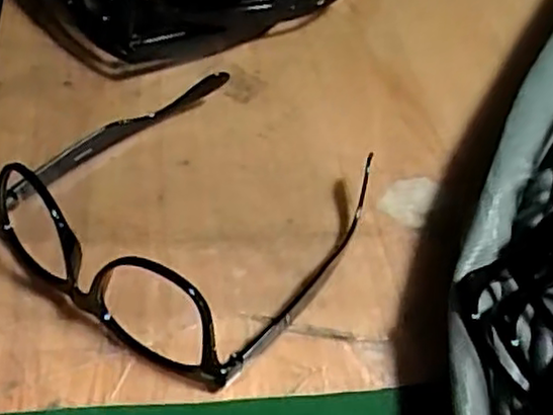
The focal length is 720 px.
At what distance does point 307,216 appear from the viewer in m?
0.376

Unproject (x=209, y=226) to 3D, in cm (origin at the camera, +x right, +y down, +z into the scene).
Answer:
(-3.4, 1.0, 36.6)

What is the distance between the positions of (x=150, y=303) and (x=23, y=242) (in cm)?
7.1

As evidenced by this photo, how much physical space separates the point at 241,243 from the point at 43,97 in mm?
161

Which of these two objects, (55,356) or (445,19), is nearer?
(55,356)

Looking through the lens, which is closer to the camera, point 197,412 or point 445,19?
point 197,412

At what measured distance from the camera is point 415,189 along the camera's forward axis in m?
0.399

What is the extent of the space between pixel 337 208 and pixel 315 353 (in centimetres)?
9.0

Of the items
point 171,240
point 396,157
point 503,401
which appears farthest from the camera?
point 396,157

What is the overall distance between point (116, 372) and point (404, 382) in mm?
125

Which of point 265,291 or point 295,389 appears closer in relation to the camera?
point 295,389

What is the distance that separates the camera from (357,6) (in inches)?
21.51

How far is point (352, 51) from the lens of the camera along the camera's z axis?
483mm

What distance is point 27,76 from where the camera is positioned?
1.435ft

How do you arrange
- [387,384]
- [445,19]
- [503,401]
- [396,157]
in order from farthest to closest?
[445,19] → [396,157] → [387,384] → [503,401]

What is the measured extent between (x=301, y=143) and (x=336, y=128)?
0.024 meters

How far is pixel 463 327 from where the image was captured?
0.970ft

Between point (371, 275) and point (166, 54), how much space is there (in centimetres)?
19.3

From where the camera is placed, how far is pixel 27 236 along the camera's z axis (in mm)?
349

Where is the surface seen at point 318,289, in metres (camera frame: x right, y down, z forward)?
(0.020, 0.039, 0.345)

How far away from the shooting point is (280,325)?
327 mm

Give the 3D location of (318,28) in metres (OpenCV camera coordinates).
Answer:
(0.029, -0.123, 0.495)

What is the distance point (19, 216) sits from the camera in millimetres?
361
